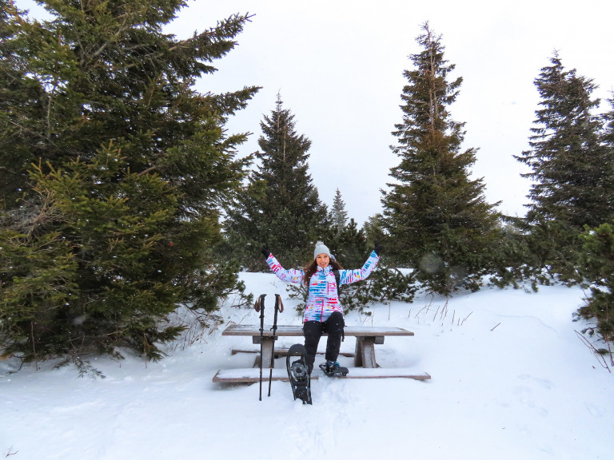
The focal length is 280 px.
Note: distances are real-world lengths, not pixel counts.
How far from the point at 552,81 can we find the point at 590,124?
16.9 feet

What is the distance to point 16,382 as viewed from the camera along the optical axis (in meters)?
3.63

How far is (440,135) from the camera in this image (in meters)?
9.73

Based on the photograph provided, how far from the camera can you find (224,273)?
6.09 meters

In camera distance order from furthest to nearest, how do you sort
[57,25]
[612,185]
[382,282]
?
[612,185] → [382,282] → [57,25]

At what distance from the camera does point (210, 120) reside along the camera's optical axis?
441 centimetres

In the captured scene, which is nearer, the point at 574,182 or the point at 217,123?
the point at 217,123

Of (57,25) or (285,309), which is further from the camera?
(285,309)

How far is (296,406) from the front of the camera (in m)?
3.36

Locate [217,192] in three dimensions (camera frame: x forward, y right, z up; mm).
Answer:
(5359, -1699, 709)

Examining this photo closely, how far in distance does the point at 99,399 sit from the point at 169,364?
1.54 m

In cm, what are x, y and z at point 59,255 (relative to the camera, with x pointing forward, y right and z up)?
(334, -294, -30)

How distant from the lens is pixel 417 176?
9836mm

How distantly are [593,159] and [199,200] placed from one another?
1767cm

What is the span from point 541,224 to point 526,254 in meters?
0.89

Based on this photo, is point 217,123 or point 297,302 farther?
point 297,302

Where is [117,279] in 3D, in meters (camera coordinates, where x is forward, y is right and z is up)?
(4.20, -2.83, -0.75)

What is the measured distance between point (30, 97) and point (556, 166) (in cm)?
1945

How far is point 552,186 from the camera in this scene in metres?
14.5

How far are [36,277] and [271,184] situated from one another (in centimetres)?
1311

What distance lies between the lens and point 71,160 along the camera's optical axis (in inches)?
163

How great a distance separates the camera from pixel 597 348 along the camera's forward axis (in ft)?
12.9

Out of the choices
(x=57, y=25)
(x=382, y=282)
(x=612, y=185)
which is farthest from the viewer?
(x=612, y=185)
